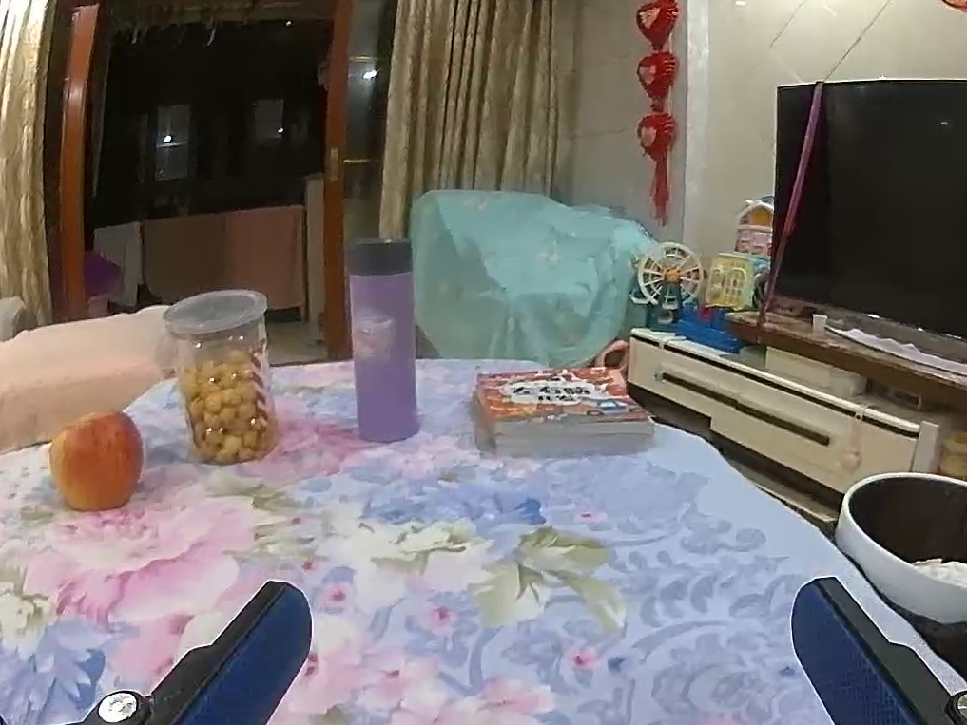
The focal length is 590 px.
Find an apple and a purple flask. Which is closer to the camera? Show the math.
Apple: at (96, 458), depth ≈ 36.4 cm
Purple flask: at (381, 291), depth ≈ 51.2 cm
Comparison: 36.4 < 51.2
Closer to the camera: apple
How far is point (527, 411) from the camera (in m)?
0.56
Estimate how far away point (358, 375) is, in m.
0.54
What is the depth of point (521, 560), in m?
0.36
